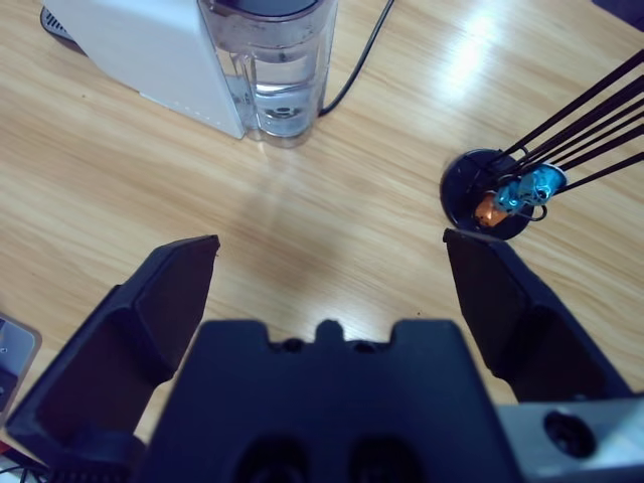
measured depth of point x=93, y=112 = 324 mm
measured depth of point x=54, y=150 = 315 mm
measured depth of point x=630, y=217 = 362 mm
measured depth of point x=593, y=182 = 364 mm
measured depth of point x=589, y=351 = 63 mm
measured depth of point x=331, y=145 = 343 mm
